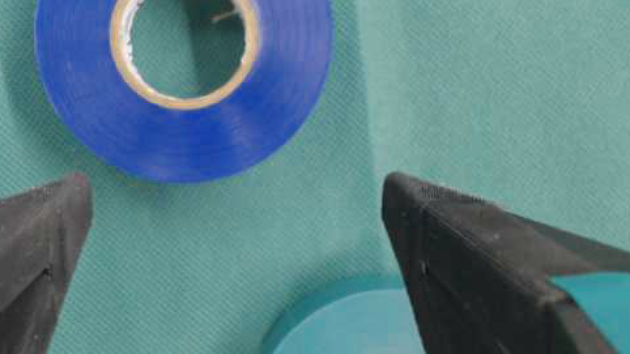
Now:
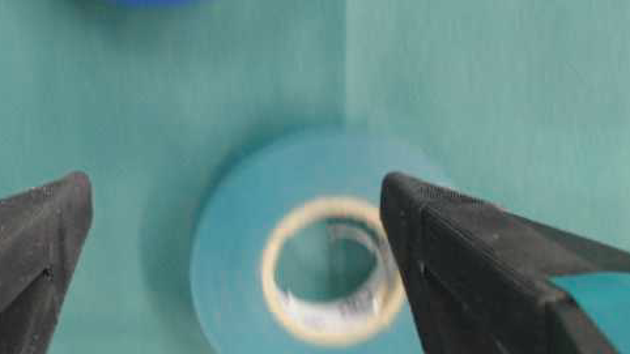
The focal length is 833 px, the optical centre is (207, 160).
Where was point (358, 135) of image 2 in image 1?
[398, 289]
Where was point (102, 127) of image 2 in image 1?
[155, 297]
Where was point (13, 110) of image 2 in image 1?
[71, 288]
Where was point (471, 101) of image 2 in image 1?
hidden
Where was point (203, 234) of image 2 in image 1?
out of view
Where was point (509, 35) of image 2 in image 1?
[535, 177]
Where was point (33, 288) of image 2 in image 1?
on the gripper
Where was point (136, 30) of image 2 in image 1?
[179, 204]
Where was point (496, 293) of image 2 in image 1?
on the gripper
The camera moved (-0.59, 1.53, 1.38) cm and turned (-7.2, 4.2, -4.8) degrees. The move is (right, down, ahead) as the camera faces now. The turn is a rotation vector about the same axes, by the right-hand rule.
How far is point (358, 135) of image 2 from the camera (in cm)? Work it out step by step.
Match in image 1: (398, 289)
Lens distortion: small
With the camera's turn undone = (398, 289) rotated by (7.2, -4.2, 4.8) degrees = (326, 195)
Parallax in y = 195 − 135 = 60 px
Pixels from centre = 195 − 160 = 35 px
Depth = (focal length × move down − pixels from centre × move ahead) ÷ parallax = (833 × 1.53 − 35 × 1.38) ÷ 60 = (1274.49 − 48.3) ÷ 60 = 1226.19 ÷ 60 = 20.4 cm
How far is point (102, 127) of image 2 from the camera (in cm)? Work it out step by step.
Match in image 1: (155, 297)
Lens distortion: small
With the camera's turn undone = (155, 297) rotated by (7.2, -4.2, 4.8) degrees = (87, 184)
Parallax in y = 184 − 127 = 57 px
Pixels from centre = 184 − 160 = 24 px
Depth = (focal length × move down − pixels from centre × move ahead) ÷ parallax = (833 × 1.53 − 24 × 1.38) ÷ 57 = (1274.49 − 33.12) ÷ 57 = 1241.37 ÷ 57 = 21.8 cm
